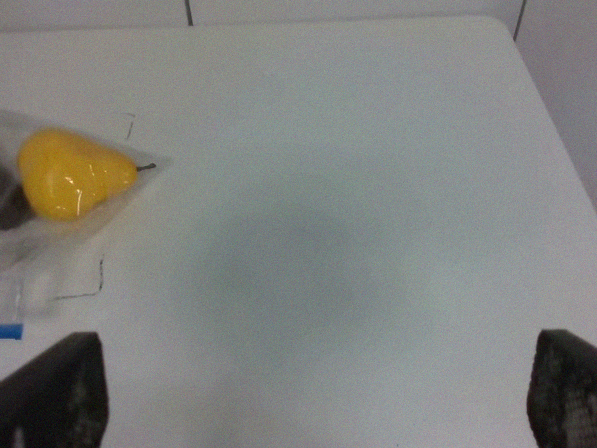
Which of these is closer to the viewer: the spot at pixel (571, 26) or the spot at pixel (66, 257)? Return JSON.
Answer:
{"estimate": "spot at pixel (66, 257)"}
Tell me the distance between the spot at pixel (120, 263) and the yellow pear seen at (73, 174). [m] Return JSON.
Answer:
{"estimate_m": 0.085}
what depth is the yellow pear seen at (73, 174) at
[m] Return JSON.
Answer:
{"estimate_m": 0.469}
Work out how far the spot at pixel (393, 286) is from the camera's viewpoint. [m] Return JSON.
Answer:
{"estimate_m": 0.431}
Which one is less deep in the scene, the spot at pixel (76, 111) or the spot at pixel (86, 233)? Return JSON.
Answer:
{"estimate": "spot at pixel (86, 233)"}
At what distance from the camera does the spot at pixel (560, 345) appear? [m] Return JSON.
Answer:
{"estimate_m": 0.107}
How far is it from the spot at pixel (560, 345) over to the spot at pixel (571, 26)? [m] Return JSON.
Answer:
{"estimate_m": 0.597}
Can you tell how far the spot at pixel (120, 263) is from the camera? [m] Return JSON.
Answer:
{"estimate_m": 0.462}
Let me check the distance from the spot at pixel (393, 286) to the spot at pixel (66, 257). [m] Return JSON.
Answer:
{"estimate_m": 0.268}
